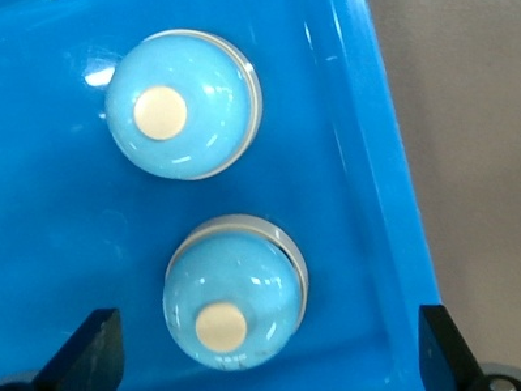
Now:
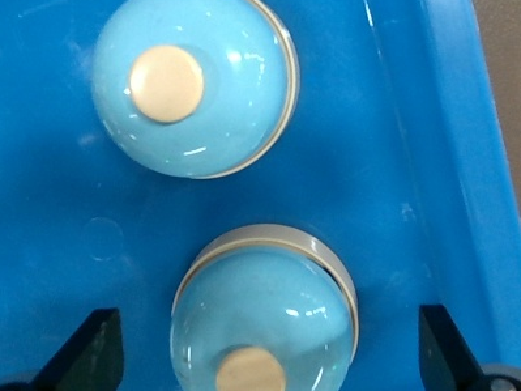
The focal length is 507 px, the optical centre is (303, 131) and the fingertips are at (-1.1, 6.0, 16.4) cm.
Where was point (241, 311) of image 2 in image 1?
[215, 277]
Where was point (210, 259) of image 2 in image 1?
[195, 240]
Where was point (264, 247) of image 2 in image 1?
[235, 232]
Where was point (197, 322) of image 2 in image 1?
[183, 287]
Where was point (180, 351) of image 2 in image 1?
[170, 307]
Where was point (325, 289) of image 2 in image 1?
[281, 265]
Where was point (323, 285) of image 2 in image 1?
[279, 262]
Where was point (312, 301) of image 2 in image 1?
[270, 272]
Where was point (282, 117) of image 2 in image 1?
[248, 131]
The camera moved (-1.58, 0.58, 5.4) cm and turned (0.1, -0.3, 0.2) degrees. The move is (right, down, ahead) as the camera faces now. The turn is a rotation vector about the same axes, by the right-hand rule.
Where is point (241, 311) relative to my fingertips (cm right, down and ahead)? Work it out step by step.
Same point in image 1: (215, 277)
Lens distortion: small
With the camera's turn undone = (215, 277) rotated by (-0.1, 0.3, -0.2) degrees = (218, 278)
Parallax in y = 278 - 311 = -33 px
Pixels from centre = 278 - 131 = 147 px
Depth = (focal length × move down - pixels from centre × move ahead) / parallax = (507 × 0.58 - 147 × 5.4) / (-33) = (294.06 - 793.8) / (-33) = -499.74 / (-33) = 15.1 cm
Right of the camera = (x - centre x) × depth / focal length = (241 - 303) × 15.1 / 507 = -1.8 cm
Down from the camera = (y - centre y) × depth / focal length = (311 - 131) × 15.1 / 507 = 5.4 cm
From the fingertips = (right, down, depth) - fingertips = (-1.8, 5.4, 15.1) - (-1.1, 6.0, 16.4) = (-0.7, -0.6, -1.3) cm
Between the fingers? yes
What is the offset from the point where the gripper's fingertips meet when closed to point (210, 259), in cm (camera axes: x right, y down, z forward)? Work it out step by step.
Same point in image 1: (195, 240)
Lens distortion: small
With the camera's turn undone = (195, 240) rotated by (-0.1, 0.3, -0.2) degrees = (198, 241)
Parallax in y = 241 - 259 = -18 px
Pixels from centre = 241 - 131 = 110 px
Depth = (focal length × move down - pixels from centre × move ahead) / parallax = (507 × 0.58 - 110 × 5.4) / (-18) = (294.06 - 594) / (-18) = -299.94 / (-18) = 16.7 cm
Right of the camera = (x - centre x) × depth / focal length = (210 - 303) × 16.7 / 507 = -3.1 cm
Down from the camera = (y - centre y) × depth / focal length = (259 - 131) × 16.7 / 507 = 4.2 cm
From the fingertips = (right, down, depth) - fingertips = (-3.1, 4.2, 16.7) - (-1.1, 6.0, 16.4) = (-2.0, -1.8, 0.3) cm
Between the fingers? maybe
